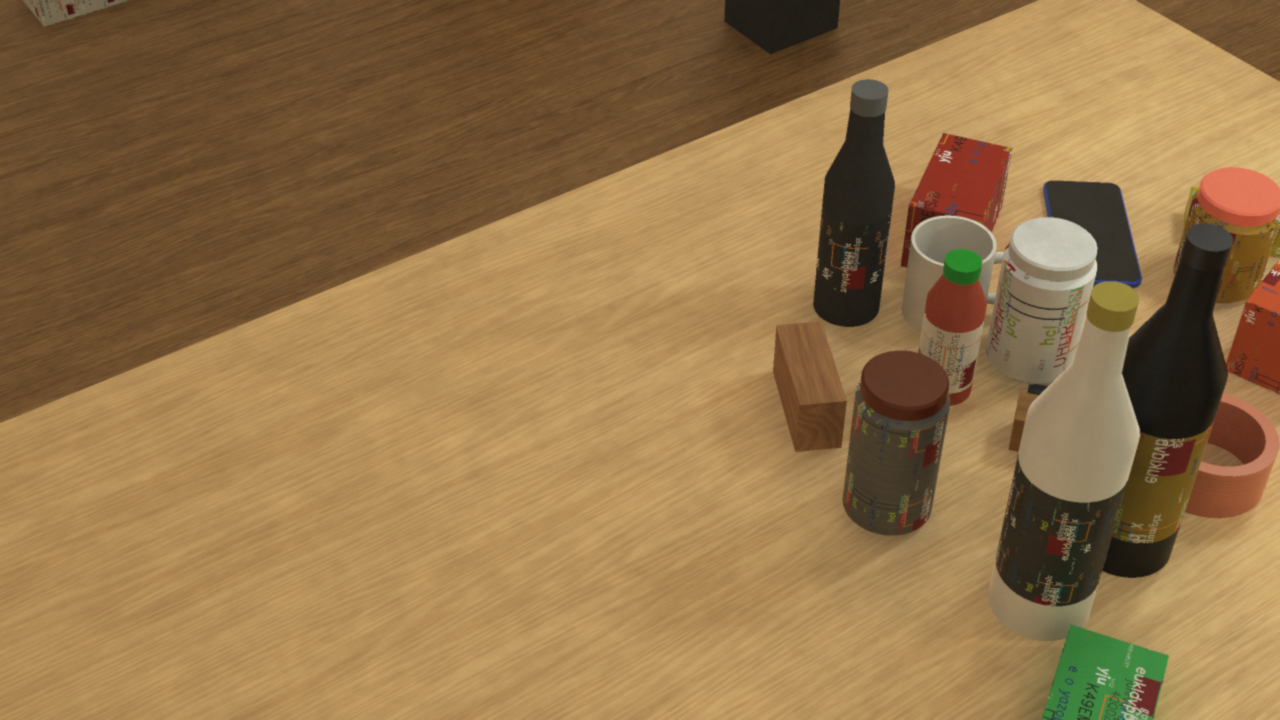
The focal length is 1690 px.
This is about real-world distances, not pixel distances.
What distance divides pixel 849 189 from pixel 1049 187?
327 mm

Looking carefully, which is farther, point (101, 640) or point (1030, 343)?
point (1030, 343)

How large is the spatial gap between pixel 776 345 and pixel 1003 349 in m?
0.194

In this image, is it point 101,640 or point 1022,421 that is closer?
point 101,640

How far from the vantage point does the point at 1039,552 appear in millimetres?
1188

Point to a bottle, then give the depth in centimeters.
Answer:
(1069, 480), 113.4 centimeters

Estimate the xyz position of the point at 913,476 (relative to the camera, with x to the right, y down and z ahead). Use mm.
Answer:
(206, 88, 1272)

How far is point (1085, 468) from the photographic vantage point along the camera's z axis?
44.23 inches

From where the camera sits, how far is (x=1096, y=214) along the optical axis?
161.6 cm

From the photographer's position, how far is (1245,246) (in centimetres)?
148.0

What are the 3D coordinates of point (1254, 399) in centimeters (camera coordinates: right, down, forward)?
(52.4, 3.4, 143.8)

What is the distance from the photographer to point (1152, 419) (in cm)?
118.3

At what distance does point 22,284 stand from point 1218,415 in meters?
1.910

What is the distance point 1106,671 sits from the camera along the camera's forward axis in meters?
1.191

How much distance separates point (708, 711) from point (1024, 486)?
27.3cm

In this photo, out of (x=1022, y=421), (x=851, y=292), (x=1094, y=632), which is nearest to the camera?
(x=1094, y=632)

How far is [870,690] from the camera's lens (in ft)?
3.979

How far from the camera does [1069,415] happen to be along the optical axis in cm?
111.6
